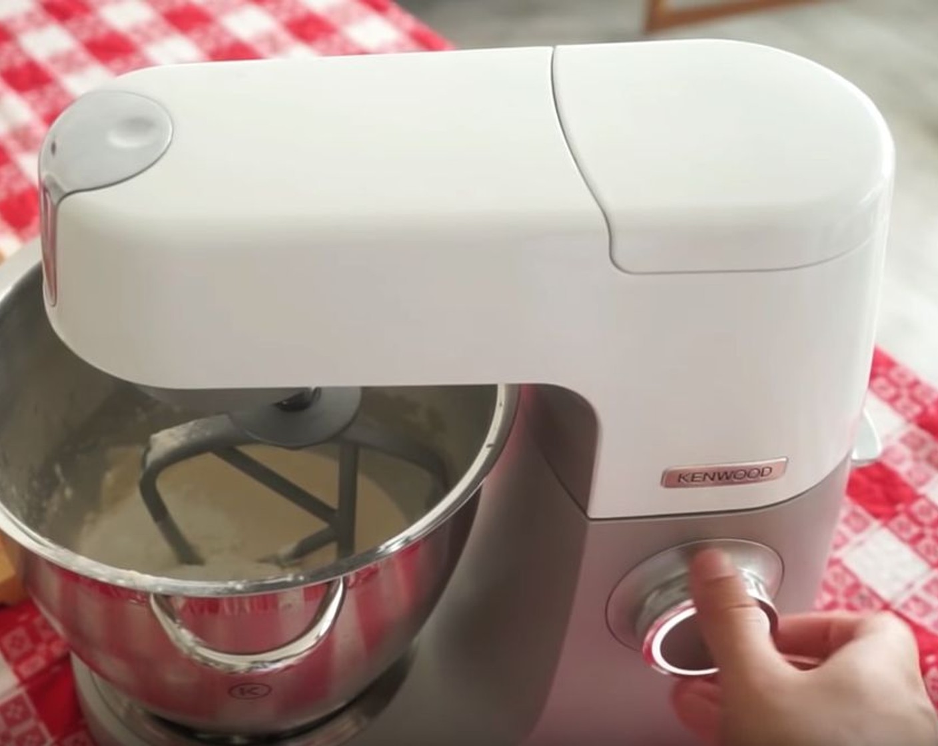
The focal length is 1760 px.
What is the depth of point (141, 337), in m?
0.634
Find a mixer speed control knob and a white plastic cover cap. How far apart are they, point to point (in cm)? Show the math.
Mixer speed control knob: pixel (673, 607), depth ≈ 73.9 cm
White plastic cover cap: pixel (723, 155), depth ≈ 65.6 cm
Offset across the image ≈ 18.0 cm
Depth offset = 73.9 - 65.6 = 8.3 cm
Total distance = sqrt(offset across the image^2 + depth offset^2) = sqrt(18.0^2 + 8.3^2) = 19.8 cm
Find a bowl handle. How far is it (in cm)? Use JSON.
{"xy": [252, 660], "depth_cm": 71.8}
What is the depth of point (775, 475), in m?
0.717
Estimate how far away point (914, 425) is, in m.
1.000
